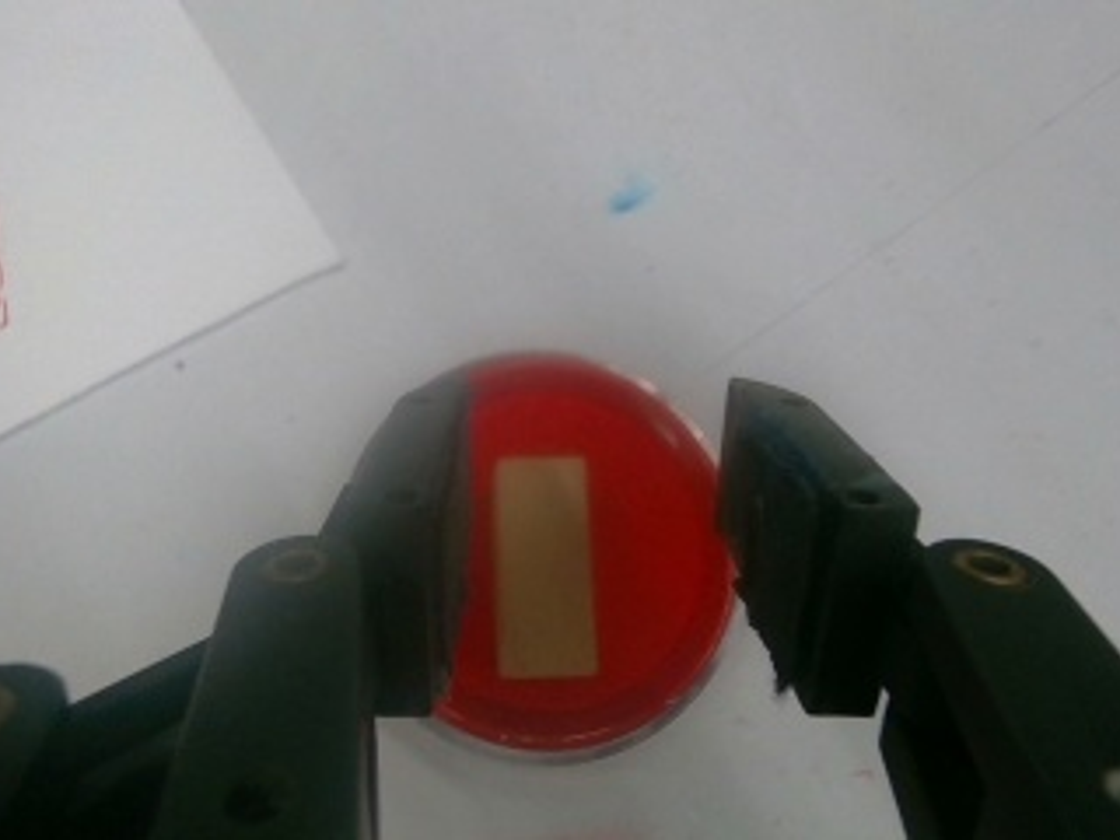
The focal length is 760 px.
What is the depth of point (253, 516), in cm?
15.6
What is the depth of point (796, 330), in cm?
18.3
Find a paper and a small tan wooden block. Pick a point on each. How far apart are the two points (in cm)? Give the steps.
Paper: pixel (50, 208), depth ≈ 17.0 cm
Small tan wooden block: pixel (540, 498), depth ≈ 12.5 cm
Difference across the image ≈ 12.5 cm
Depth difference = 17.0 - 12.5 = 4.5 cm
Distance = √(difference across the image² + depth difference²) = √(12.5² + 4.5²) = 13.3 cm
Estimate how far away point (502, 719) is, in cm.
13.7
